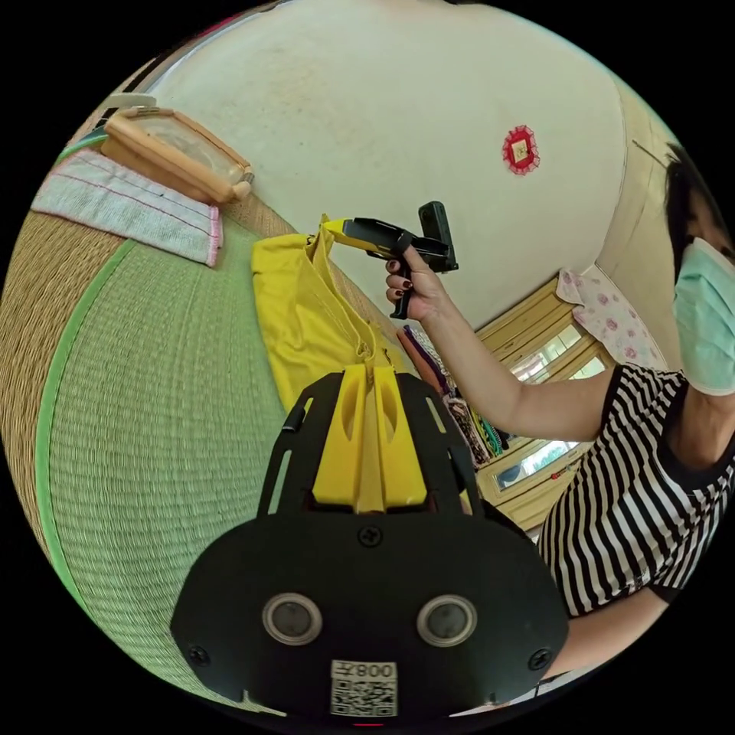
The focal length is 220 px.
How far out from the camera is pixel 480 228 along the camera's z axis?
126.0cm

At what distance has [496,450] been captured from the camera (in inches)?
53.10

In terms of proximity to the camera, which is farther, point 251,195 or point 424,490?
point 251,195

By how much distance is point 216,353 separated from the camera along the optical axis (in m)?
0.258

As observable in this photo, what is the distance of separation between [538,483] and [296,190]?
3492 millimetres

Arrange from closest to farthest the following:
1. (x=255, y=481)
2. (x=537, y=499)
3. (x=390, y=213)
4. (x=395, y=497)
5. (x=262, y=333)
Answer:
1. (x=395, y=497)
2. (x=255, y=481)
3. (x=262, y=333)
4. (x=390, y=213)
5. (x=537, y=499)

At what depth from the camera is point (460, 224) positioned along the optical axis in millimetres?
1201

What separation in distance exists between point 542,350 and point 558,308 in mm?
637

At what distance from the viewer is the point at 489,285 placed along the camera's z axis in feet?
6.370

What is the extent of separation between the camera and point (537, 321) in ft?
7.576

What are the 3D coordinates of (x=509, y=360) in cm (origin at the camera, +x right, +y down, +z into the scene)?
(180.5, -18.4, 247.2)

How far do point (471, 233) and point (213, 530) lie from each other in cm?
187.6

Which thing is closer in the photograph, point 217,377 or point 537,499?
point 217,377

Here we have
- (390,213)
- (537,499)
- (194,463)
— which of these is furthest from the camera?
(537,499)

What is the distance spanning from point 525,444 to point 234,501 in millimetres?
2964

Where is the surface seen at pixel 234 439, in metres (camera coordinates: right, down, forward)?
(-0.162, 0.078, 0.220)

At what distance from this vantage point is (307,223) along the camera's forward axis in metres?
0.913

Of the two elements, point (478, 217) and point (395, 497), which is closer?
point (395, 497)

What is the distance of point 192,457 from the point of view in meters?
0.162

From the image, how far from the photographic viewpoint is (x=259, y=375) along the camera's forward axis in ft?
1.041

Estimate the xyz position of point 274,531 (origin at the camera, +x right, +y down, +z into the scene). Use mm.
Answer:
(-27, 43, 47)

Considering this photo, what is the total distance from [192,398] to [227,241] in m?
0.427

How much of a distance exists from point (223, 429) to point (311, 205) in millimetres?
1091
